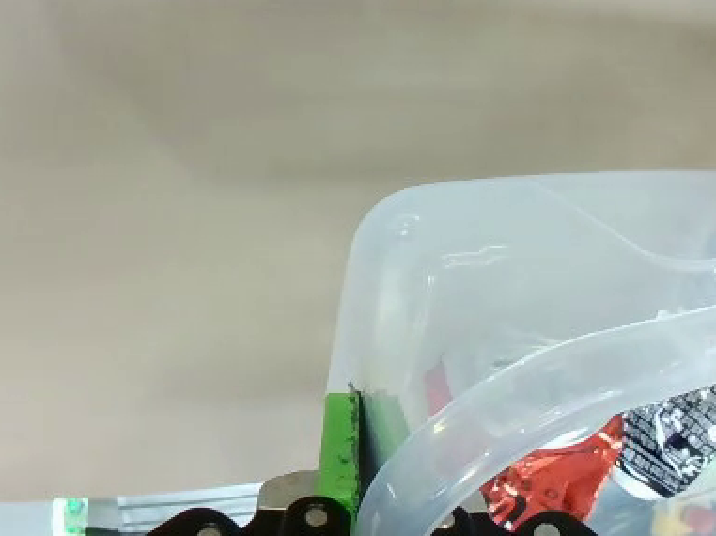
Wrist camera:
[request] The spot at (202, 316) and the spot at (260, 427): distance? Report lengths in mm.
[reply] 94
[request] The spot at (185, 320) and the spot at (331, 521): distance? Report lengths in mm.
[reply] 258
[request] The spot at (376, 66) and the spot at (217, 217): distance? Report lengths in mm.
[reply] 103
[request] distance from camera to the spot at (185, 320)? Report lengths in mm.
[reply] 347
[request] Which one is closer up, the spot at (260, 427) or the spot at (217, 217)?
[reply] spot at (217, 217)
